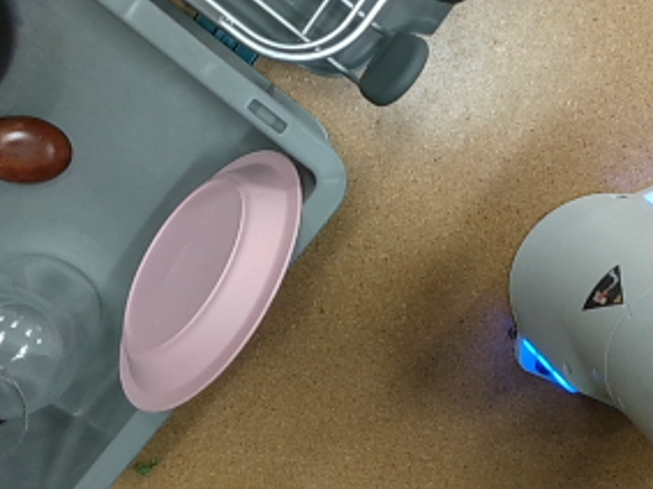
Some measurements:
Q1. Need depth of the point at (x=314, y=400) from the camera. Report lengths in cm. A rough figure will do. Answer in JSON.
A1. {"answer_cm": 58}

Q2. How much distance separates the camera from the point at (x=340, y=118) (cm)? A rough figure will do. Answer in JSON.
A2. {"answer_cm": 52}

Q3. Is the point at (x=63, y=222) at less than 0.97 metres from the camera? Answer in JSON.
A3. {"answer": true}

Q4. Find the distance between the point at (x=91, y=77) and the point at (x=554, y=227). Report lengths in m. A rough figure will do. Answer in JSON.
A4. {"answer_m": 0.34}

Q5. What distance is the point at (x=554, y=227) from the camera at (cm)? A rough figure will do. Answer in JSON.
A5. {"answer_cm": 53}

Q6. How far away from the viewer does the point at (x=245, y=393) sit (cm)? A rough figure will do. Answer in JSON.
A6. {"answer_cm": 58}

